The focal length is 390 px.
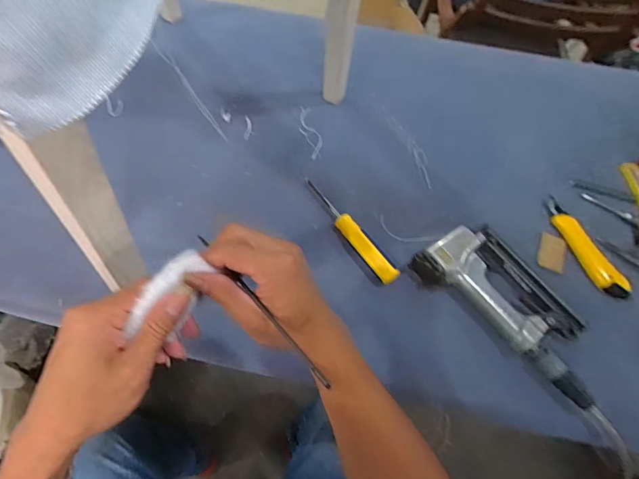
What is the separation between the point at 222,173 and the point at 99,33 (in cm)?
41.9

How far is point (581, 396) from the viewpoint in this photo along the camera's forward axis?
48.9 cm

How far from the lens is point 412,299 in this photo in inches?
21.09

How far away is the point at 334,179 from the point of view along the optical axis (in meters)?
0.614

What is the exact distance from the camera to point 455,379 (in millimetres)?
518

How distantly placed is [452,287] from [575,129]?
410 mm

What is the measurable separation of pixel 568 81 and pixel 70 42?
82.0 cm

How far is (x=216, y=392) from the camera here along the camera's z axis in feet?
3.609

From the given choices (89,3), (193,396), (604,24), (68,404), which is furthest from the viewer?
(604,24)

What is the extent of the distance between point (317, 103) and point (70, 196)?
0.542m

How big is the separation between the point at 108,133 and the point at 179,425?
0.850 m

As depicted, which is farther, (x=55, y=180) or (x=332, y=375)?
(x=332, y=375)

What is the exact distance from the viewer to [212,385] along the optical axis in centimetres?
110.4

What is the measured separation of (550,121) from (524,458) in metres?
0.907

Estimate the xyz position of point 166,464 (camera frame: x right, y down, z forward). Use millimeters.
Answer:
(-429, 627, 1048)

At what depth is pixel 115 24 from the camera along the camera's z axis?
0.203 meters

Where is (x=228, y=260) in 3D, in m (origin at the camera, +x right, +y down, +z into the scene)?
(-0.067, 0.016, 0.279)

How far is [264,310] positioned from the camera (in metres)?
0.288

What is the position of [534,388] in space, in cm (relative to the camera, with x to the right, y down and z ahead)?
(26.1, 18.4, 50.3)

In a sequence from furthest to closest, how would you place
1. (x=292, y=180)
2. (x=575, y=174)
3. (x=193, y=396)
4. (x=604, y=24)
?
(x=604, y=24) → (x=193, y=396) → (x=575, y=174) → (x=292, y=180)

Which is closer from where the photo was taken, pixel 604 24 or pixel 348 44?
pixel 348 44

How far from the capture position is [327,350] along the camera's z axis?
1.039 feet

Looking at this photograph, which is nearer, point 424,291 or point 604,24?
point 424,291
